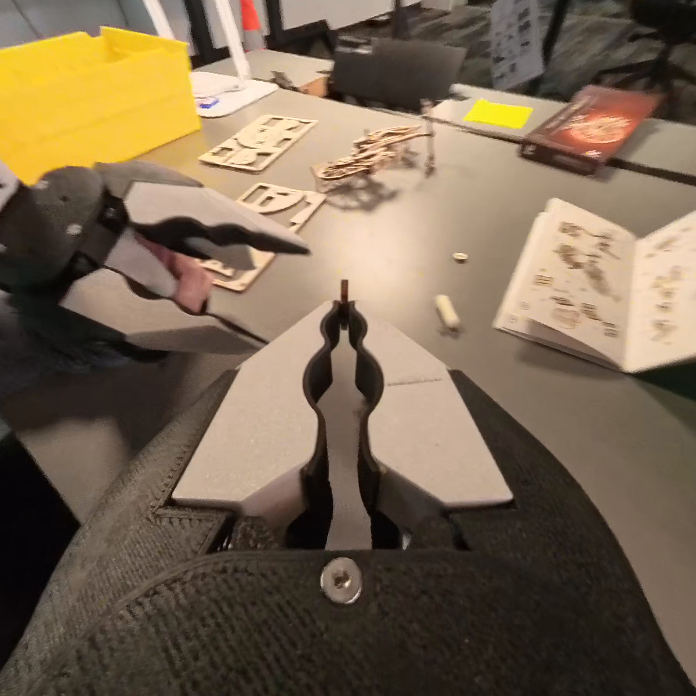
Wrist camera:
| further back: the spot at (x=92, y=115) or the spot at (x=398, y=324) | spot at (x=92, y=115) |
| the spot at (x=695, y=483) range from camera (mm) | 201 |
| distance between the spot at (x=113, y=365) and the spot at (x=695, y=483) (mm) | 373 |
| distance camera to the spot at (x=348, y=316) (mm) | 126 |
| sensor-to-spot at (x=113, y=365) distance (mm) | 257 |
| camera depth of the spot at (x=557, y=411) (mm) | 229 |
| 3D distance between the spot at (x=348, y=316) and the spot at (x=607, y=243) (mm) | 302 |
